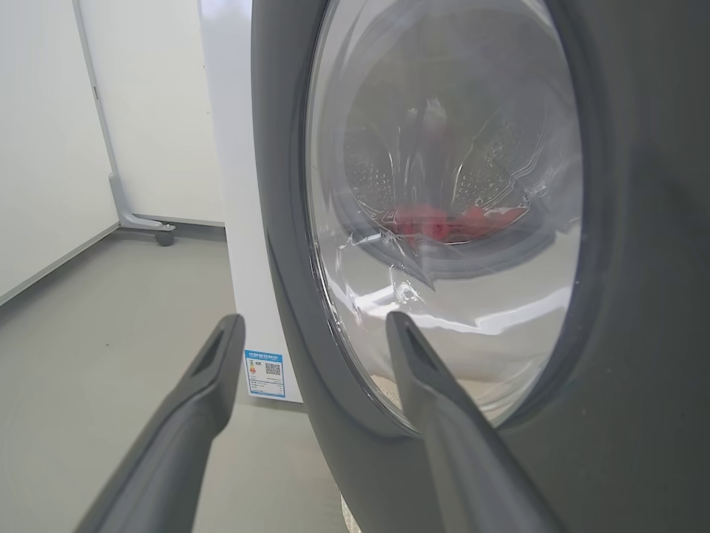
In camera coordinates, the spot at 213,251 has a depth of 1.05 m.
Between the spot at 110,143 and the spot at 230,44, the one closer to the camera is the spot at 230,44.
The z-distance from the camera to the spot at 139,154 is 0.90 m.
